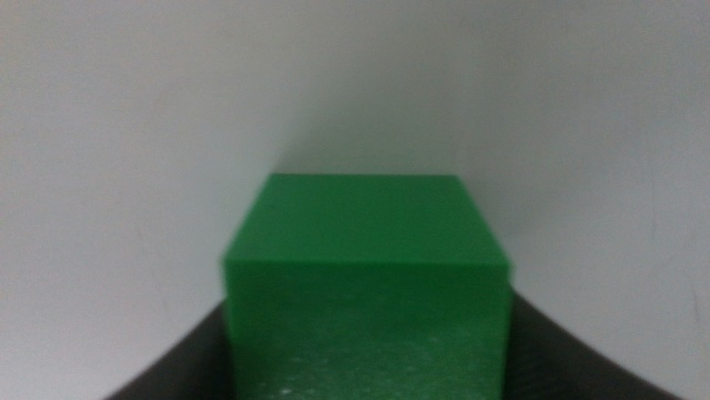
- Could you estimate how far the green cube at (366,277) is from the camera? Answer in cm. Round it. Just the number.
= 9
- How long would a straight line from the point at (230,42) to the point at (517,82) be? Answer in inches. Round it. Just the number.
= 3
